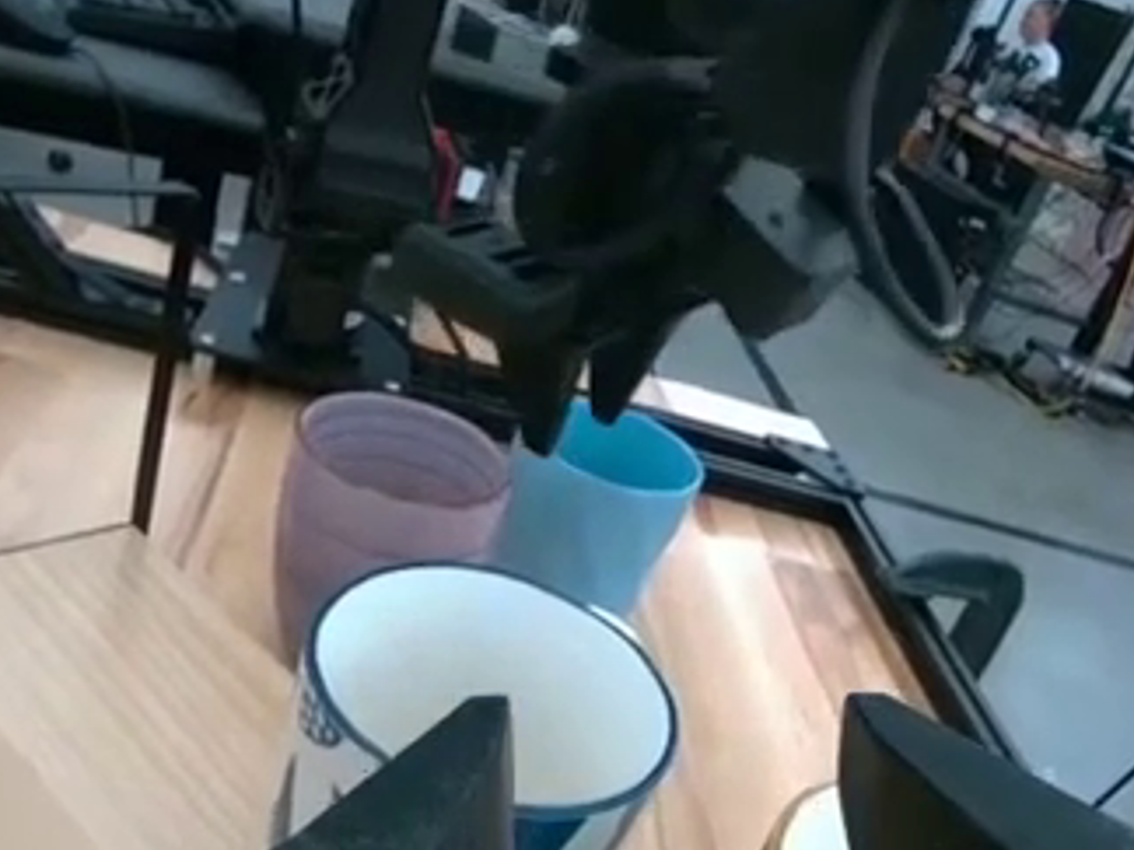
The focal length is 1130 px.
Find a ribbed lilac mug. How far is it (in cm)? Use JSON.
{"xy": [400, 477], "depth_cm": 45.5}
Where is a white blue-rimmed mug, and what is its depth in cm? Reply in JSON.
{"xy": [432, 638], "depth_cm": 26.9}
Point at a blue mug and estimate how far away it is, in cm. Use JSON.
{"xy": [603, 494], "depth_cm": 49.6}
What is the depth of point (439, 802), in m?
0.079
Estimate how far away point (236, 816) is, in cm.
34.1
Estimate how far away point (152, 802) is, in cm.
33.7
